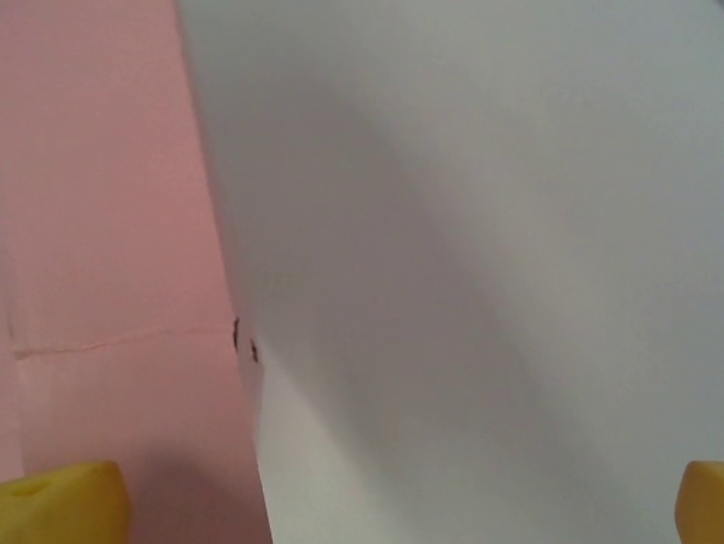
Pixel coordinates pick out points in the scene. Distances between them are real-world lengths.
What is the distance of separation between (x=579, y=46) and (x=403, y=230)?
8.05 inches

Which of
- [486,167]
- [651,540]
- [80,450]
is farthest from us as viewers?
[486,167]

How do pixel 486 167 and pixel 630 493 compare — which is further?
pixel 486 167

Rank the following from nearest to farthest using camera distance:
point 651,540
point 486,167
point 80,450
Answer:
point 80,450, point 651,540, point 486,167

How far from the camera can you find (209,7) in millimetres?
364

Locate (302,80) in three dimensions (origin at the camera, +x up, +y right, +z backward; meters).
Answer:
(0.121, -0.037, -0.355)

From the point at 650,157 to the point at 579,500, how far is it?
0.23 metres

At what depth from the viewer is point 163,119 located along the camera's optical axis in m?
0.12

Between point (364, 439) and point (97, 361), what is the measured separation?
0.20 meters

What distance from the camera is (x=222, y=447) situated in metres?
0.11

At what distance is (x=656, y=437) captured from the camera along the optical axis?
30.7 cm

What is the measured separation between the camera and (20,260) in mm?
108

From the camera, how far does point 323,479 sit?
0.914 feet

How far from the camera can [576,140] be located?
367 mm

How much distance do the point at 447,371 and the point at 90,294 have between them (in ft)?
0.74

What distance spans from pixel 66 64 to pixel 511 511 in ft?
0.90

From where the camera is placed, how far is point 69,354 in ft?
0.34

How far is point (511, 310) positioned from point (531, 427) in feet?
0.22

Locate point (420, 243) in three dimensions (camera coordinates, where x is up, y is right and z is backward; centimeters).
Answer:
(1.7, 3.5, -32.9)

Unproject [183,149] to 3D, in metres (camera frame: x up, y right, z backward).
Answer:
(0.025, -0.036, -0.116)

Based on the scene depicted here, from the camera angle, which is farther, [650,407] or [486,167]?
[486,167]

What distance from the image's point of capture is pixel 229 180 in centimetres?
32.6
